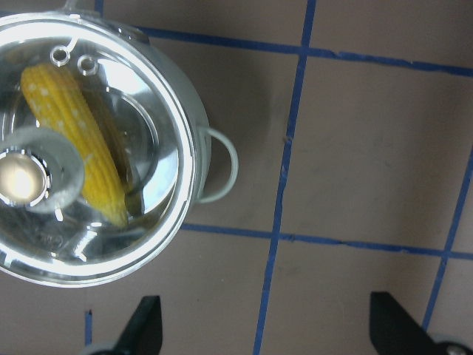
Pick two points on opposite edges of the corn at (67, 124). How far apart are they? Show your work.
Real span ≈ 17.7 cm
Endpoints: (38, 64), (118, 226)
Span in the image = √((118 - 38)² + (226 - 64)²) = 181 px
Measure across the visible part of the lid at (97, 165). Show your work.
Real span ≈ 23.4 cm
Endpoints: (97, 19), (97, 283)
Span in the image = 283 - 19 = 264 px
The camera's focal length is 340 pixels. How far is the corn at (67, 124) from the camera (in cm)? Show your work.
Distance = focal length × real span / span in the image = 340 × 17.7 / 181 = 33.2 cm
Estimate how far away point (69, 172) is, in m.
0.263
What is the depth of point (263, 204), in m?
0.445
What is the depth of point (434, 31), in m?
0.396
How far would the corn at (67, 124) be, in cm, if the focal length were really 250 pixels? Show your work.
Distance = focal length × real span / span in the image = 250 × 17.7 / 181 = 24.4 cm
